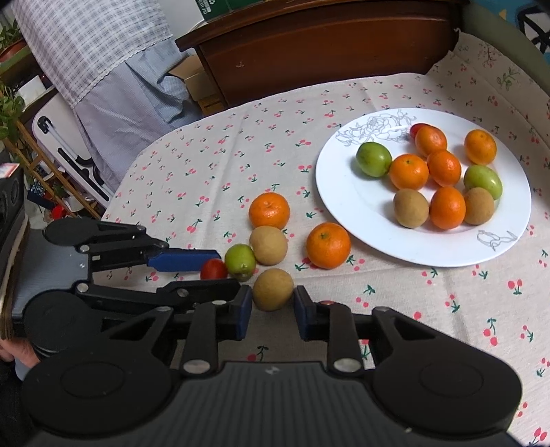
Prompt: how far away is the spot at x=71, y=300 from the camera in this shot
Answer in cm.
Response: It's roughly 10.6 centimeters from the lens.

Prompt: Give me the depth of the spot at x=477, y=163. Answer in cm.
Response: Roughly 16.9 centimeters from the viewpoint.

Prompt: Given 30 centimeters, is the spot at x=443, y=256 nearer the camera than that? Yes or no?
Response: Yes.

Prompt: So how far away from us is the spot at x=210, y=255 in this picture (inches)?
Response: That's 7.9 inches.

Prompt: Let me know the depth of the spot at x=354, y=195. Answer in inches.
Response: About 7.7 inches from the camera.

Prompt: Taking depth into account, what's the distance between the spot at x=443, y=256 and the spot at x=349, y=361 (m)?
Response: Close to 0.120 meters.

